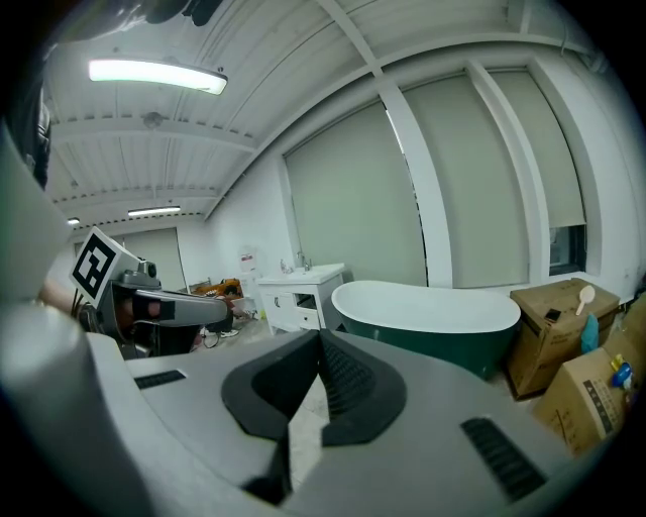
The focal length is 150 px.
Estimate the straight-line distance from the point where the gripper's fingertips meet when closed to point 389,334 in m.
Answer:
0.803

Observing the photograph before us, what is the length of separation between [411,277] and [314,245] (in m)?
1.220

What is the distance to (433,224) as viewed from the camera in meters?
1.078

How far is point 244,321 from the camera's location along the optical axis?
237.4 cm

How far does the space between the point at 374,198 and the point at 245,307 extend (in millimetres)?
2656

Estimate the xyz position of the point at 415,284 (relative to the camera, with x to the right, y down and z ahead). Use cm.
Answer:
(89.9, 27.7, 136.1)

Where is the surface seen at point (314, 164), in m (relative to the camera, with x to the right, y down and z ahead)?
(-0.127, -1.188, 1.786)

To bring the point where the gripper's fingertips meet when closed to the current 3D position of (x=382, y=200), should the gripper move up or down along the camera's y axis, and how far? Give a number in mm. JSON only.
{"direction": "up", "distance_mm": 611}

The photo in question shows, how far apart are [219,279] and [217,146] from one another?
3717mm

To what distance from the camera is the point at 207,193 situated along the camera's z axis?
2.834 meters

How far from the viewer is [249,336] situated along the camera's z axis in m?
1.857

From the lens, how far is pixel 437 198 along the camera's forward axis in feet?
3.339

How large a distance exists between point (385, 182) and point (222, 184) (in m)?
3.329

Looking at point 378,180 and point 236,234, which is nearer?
point 378,180

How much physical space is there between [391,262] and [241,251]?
2.330m

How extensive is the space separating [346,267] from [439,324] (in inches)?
43.82

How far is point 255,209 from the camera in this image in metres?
2.424

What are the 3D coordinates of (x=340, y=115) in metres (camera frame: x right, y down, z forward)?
(0.196, -1.687, 1.437)

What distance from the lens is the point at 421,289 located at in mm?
1143

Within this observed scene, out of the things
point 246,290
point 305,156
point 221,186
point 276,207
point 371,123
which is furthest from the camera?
point 221,186

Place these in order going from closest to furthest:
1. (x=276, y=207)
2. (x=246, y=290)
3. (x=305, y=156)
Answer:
(x=305, y=156), (x=276, y=207), (x=246, y=290)

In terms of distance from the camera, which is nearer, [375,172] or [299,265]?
[375,172]

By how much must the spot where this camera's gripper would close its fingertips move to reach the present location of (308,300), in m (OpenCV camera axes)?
(-0.167, 0.432, 1.519)

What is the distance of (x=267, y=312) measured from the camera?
71.03 inches

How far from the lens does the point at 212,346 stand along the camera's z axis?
5.353ft

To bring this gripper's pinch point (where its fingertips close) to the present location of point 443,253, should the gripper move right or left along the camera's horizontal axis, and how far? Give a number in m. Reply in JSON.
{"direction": "right", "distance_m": 0.986}

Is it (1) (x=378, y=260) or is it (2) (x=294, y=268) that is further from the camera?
(2) (x=294, y=268)
